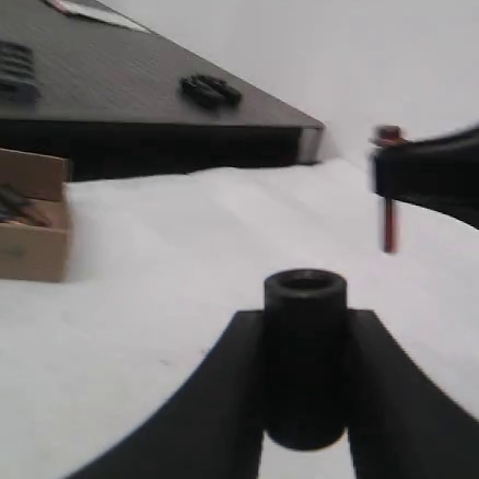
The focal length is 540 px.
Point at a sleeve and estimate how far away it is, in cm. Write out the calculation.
Pixel: (305, 373)
Opposite edges: (300, 451), (306, 269)
Apparent size = √((306 − 300)² + (451 − 269)²) = 182 px
Actual size ≈ 3.6 cm
Distance from the camera = focal length × actual size ÷ apparent size = 540 × 3.6 ÷ 182 = 10.7 cm
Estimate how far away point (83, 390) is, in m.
0.366
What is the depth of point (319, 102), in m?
1.047
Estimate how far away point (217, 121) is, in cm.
83.5
